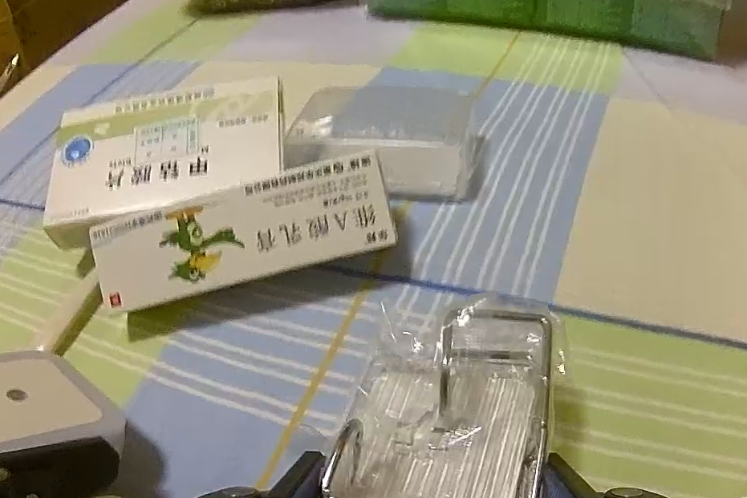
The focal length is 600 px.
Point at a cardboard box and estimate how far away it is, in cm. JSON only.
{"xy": [322, 210], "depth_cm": 23.1}
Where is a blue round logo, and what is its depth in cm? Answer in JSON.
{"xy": [78, 149], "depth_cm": 25.4}
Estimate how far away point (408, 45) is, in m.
0.390
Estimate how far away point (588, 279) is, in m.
0.243
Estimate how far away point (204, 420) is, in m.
0.210
